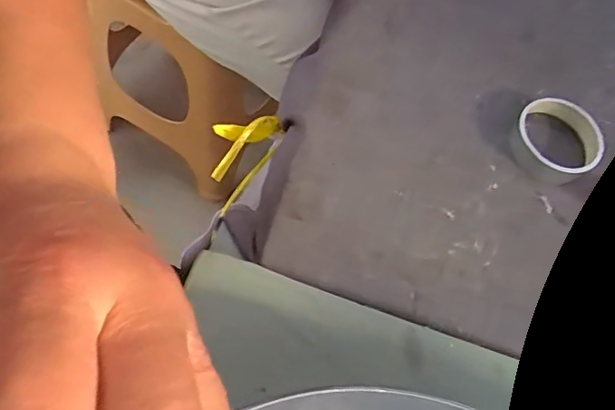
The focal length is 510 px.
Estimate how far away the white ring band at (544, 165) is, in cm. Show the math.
Opposite edges: (510, 140), (604, 140)
Real size ≈ 7.0 cm
Size in pixels = 604 − 510 = 94 px
Depth = focal length × real size / size in pixels = 510 × 7.0 / 94 = 38.0 cm
